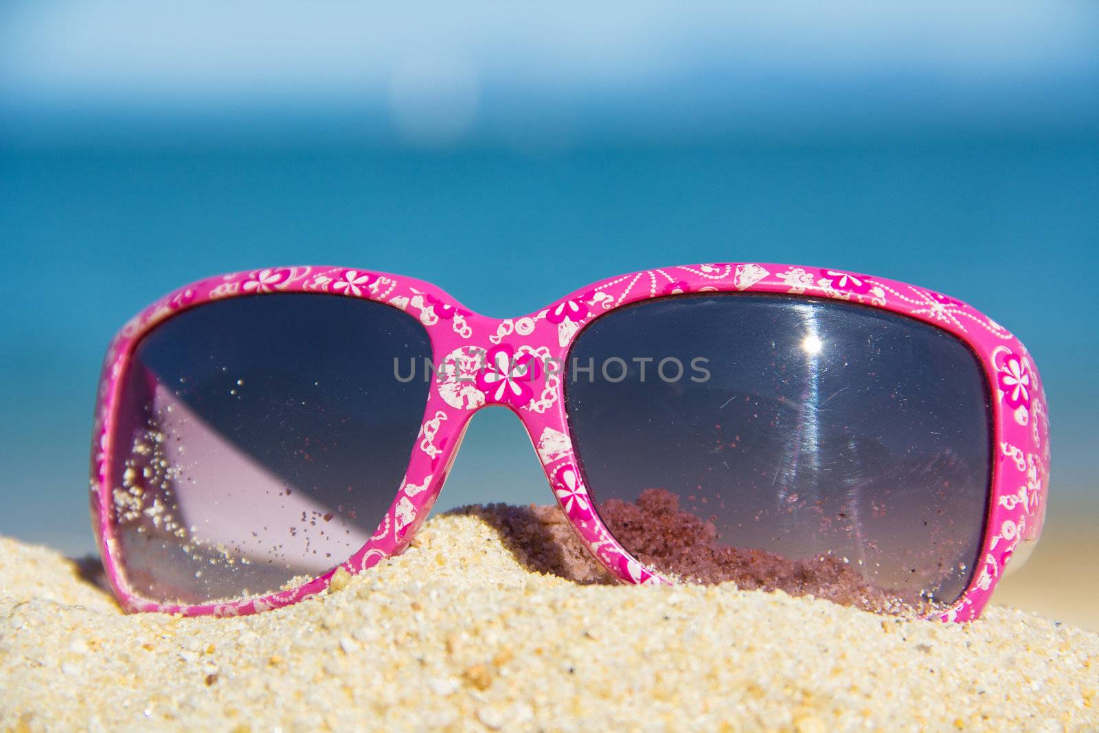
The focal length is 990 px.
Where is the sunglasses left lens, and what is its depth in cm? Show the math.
Position in the image: (259, 443)
Edge pixels: (126, 573), (400, 311)
Apparent size = sqrt((400 - 126)^2 + (573 - 311)^2) = 379 px
Actual size: about 5.7 cm
Depth = focal length * actual size / apparent size = 990 * 5.7 / 379 = 14.9 cm
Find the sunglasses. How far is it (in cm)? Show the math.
Position in the image: (606, 415)
Edge pixels: (98, 429), (1047, 435)
Apparent size = sqrt((1047 - 98)^2 + (435 - 429)^2) = 949 px
Actual size: about 13.0 cm
Depth = focal length * actual size / apparent size = 990 * 13.0 / 949 = 13.6 cm
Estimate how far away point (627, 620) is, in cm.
10.2
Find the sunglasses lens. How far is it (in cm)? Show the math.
Position in the image: (787, 445)
Edge pixels: (566, 389), (985, 494)
Apparent size = sqrt((985 - 566)^2 + (494 - 389)^2) = 432 px
Actual size: about 5.7 cm
Depth = focal length * actual size / apparent size = 990 * 5.7 / 432 = 13.1 cm
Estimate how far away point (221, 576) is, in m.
0.15
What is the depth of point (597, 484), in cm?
13.5
